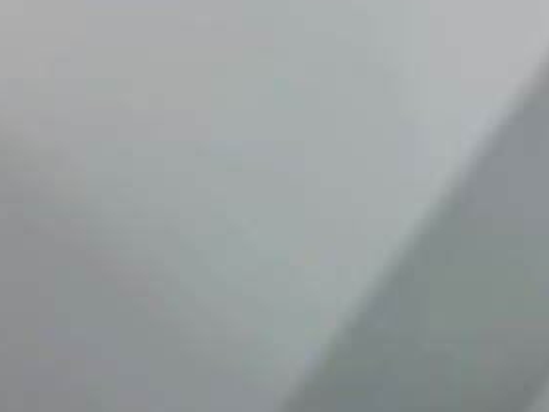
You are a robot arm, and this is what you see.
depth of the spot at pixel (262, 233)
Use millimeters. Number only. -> 908
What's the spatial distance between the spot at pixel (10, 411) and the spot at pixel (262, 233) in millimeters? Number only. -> 232
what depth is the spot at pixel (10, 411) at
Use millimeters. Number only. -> 858
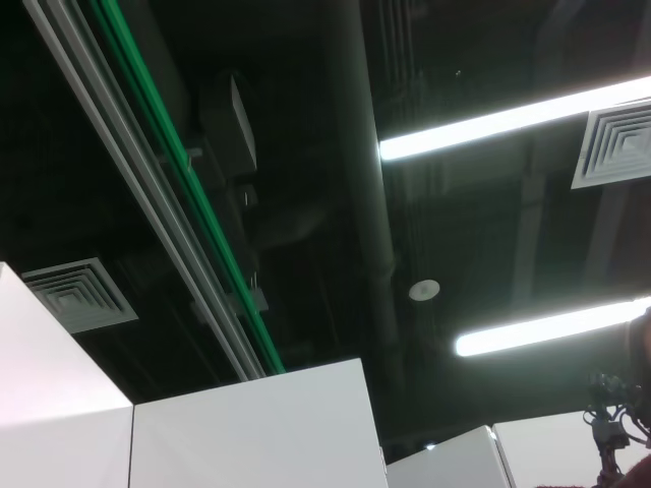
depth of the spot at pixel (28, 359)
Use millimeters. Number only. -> 776
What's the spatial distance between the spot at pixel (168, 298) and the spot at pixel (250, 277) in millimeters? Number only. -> 419
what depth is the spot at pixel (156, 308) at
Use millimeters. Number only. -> 3048
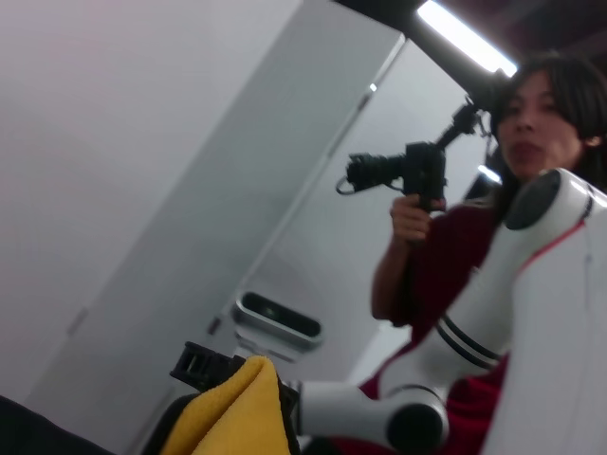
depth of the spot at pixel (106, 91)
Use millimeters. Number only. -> 797
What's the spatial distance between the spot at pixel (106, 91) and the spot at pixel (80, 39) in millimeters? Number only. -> 73
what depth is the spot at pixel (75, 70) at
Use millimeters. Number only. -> 775
